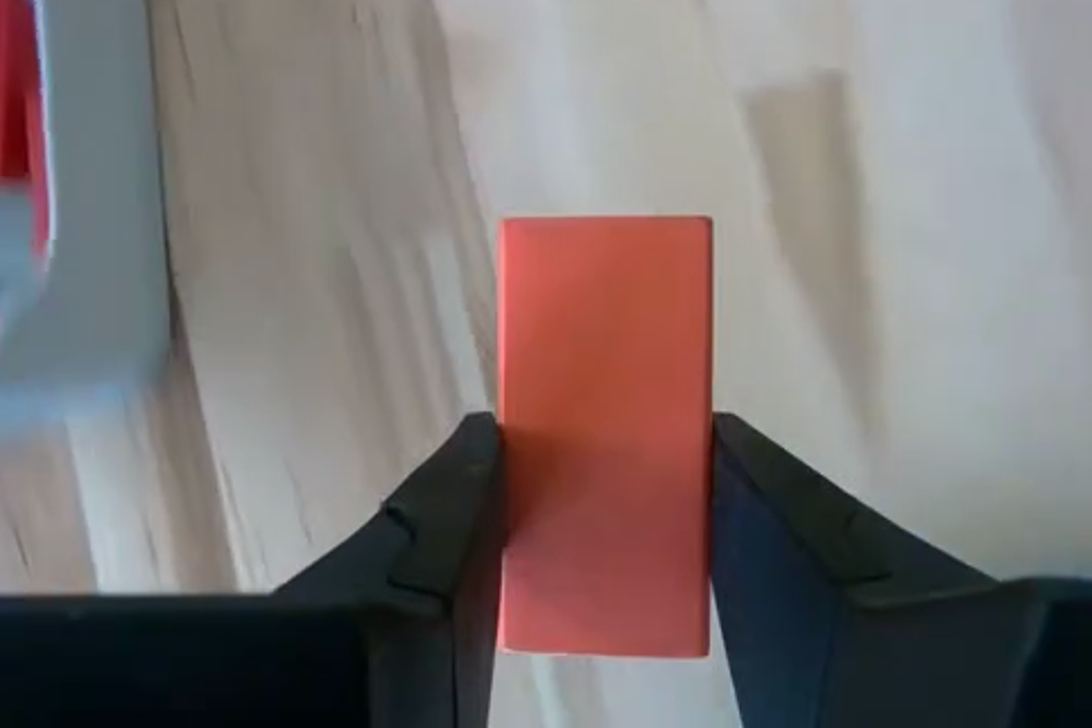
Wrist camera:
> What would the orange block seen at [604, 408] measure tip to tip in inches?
I'd say 2.3 inches.
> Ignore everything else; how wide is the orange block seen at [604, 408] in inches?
Something like 1.1 inches.
